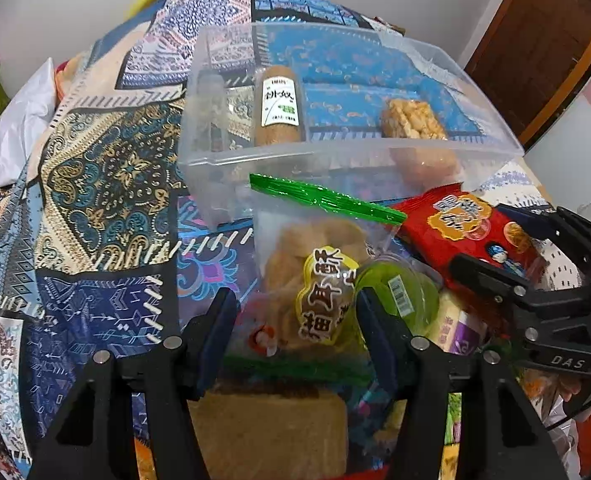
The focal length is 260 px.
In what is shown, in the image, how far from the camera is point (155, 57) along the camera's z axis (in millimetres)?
222

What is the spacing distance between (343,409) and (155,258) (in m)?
0.14

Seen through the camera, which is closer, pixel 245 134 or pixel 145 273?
pixel 145 273

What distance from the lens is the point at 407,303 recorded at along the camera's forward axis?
0.11m

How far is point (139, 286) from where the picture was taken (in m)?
0.15

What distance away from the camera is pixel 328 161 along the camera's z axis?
0.404 feet

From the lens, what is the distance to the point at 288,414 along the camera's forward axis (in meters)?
0.09

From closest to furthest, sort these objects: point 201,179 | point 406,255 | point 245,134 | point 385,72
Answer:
point 201,179 → point 406,255 → point 245,134 → point 385,72

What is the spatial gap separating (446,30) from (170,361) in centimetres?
215.5

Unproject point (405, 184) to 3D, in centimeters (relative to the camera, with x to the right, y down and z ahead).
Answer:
(7.7, -3.8, 16.5)

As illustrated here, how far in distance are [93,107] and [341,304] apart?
302 mm

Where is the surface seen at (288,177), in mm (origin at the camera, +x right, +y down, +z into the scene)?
(-4, -32, 129)

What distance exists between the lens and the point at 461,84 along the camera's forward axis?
0.19 metres

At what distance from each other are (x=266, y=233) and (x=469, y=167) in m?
0.16

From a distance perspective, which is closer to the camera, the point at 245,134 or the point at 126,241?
the point at 126,241

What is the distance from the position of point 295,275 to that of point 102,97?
11.21 inches

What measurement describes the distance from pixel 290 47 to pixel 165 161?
159mm

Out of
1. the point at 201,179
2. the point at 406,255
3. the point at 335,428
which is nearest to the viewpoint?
the point at 335,428

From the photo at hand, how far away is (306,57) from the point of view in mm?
213

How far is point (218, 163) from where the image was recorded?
105mm

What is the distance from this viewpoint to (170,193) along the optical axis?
0.17 m

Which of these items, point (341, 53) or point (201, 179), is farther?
point (341, 53)

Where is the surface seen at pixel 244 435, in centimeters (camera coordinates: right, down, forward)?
(-2.2, 8.3, 8.4)
